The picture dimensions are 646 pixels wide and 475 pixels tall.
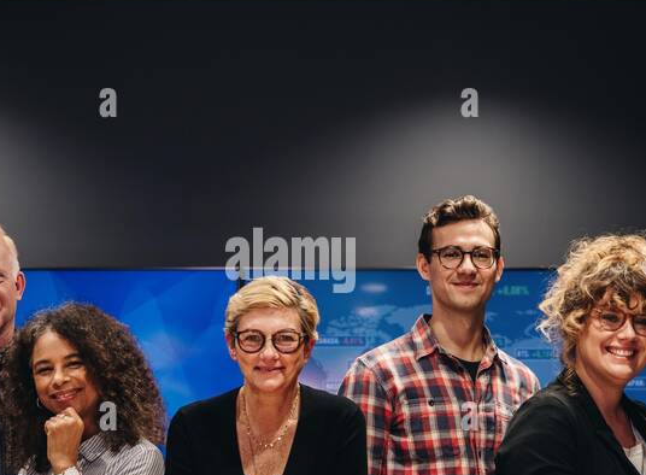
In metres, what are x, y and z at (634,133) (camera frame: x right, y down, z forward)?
(1.14, -0.38, 5.10)

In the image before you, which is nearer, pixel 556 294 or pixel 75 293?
pixel 556 294

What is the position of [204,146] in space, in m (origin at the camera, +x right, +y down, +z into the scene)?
(-0.44, -0.33, 5.09)

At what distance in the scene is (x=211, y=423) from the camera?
110 inches

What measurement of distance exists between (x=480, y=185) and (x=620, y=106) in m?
0.59

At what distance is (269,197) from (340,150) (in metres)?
0.32

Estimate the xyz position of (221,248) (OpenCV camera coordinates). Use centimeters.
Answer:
(-37, 4, 500)

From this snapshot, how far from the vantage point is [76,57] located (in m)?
5.13

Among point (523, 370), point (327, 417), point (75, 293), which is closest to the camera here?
point (327, 417)

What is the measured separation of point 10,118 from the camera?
16.7 ft

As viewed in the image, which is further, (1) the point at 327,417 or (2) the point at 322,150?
(2) the point at 322,150

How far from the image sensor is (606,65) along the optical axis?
513cm

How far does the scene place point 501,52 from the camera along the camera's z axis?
5.14 m

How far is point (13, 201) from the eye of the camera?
16.6 ft

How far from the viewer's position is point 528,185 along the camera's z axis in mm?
5078

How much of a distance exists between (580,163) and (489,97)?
412 millimetres

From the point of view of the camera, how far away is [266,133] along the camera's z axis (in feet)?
16.7

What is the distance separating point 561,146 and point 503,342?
31.2 inches

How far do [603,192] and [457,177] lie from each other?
53 centimetres

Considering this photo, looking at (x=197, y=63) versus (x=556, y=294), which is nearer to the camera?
(x=556, y=294)

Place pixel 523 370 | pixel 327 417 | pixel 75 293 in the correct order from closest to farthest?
pixel 327 417
pixel 523 370
pixel 75 293

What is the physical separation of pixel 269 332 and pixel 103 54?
262 cm

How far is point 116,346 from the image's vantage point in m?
2.99
